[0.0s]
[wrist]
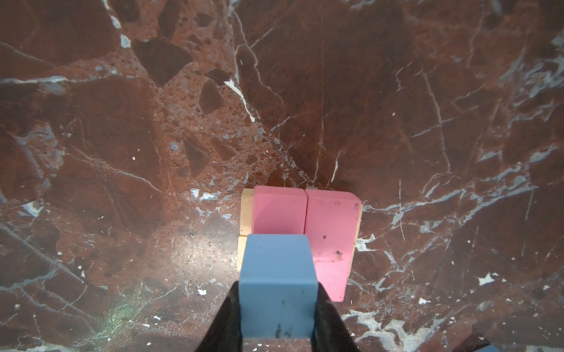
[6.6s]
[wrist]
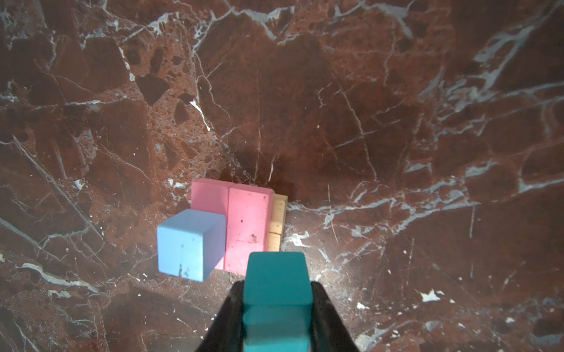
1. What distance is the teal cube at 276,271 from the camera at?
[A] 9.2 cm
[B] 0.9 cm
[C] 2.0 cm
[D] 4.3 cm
[A]
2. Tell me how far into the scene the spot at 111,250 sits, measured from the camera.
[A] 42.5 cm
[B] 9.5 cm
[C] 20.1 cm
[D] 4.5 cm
[C]
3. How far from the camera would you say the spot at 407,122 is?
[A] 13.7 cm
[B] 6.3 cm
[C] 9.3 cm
[A]
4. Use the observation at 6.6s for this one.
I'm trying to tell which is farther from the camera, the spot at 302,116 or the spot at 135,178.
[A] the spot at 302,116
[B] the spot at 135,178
[B]
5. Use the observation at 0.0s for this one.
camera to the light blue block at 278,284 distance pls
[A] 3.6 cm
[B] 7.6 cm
[B]
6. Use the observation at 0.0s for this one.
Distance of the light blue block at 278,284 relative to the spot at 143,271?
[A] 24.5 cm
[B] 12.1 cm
[B]
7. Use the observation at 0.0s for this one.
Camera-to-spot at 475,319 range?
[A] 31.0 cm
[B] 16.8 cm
[B]
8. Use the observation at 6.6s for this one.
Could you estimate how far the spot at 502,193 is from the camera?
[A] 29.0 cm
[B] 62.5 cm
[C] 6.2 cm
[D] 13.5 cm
[D]
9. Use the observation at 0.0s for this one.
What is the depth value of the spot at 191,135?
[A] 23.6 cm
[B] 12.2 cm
[B]
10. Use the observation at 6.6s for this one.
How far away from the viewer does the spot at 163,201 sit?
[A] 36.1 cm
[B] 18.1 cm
[B]
